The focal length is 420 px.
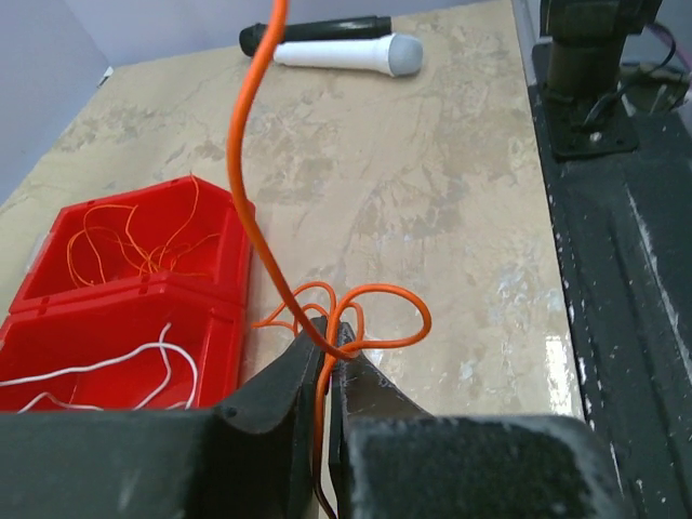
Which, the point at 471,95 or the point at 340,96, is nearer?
the point at 471,95

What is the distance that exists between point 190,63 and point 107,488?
0.822 m

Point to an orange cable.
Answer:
[236,149]

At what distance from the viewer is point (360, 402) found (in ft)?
0.262

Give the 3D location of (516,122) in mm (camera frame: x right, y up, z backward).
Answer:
(173, 148, -443)

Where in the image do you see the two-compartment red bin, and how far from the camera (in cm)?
(223, 351), 31.4 cm

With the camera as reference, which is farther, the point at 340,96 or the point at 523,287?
the point at 340,96

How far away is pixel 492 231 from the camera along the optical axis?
368 mm

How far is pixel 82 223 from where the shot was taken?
1.311 feet

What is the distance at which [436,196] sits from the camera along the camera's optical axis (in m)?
0.408

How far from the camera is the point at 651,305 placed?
0.293m

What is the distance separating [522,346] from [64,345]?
0.361m

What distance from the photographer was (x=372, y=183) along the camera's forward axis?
1.439 feet

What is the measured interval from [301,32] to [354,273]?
0.434m

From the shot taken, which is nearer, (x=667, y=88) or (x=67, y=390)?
(x=67, y=390)

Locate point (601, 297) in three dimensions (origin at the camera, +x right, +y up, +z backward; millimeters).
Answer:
(183, -26, -307)

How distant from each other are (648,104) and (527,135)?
0.113 meters

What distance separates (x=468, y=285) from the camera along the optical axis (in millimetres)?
342

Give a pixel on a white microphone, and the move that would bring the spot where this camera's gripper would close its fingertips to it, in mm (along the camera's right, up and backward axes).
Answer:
(346,54), offset (0, 302, -410)

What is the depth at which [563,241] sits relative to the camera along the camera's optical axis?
0.344 m
